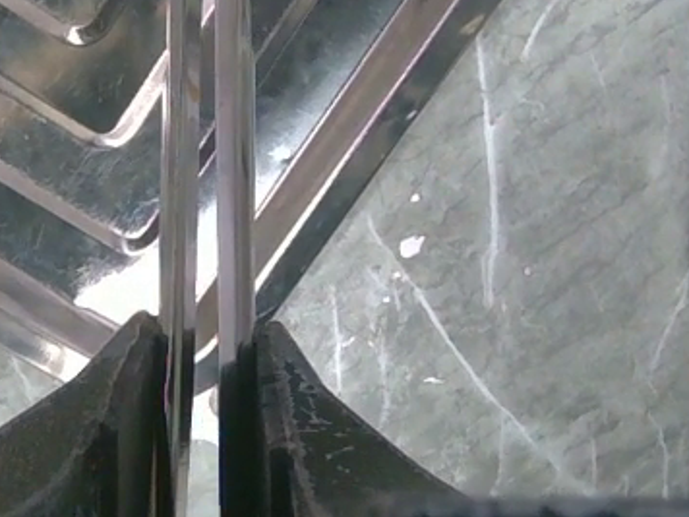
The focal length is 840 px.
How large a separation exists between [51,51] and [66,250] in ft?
0.19

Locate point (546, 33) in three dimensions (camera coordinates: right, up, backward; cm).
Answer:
(5.7, 6.5, -24.6)

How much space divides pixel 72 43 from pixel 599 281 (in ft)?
0.58

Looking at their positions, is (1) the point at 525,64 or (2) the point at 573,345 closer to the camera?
(1) the point at 525,64

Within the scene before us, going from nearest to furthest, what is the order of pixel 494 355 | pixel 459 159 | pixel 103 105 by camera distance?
pixel 103 105 → pixel 459 159 → pixel 494 355

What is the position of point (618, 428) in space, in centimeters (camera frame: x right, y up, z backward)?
(9.1, -5.7, -29.4)

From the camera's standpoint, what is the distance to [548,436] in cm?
29.1

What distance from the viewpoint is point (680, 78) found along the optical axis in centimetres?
25.7

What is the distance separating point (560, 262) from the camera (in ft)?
0.89

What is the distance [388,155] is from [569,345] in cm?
8.9

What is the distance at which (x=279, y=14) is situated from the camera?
0.23 metres

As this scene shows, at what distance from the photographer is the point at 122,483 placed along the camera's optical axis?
78 mm

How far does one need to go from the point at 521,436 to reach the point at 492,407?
0.02 metres

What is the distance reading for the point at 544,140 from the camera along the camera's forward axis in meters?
0.26

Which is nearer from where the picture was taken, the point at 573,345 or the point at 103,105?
the point at 103,105

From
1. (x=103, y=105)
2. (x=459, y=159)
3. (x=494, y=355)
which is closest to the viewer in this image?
(x=103, y=105)

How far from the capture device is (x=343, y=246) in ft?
0.84

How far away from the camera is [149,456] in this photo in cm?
9.8

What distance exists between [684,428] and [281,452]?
0.25m

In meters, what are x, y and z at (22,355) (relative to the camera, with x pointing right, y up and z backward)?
(-0.098, -0.029, -0.244)

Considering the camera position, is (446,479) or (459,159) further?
(446,479)

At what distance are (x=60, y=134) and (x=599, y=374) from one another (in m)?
0.19

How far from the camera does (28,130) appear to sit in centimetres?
23.0
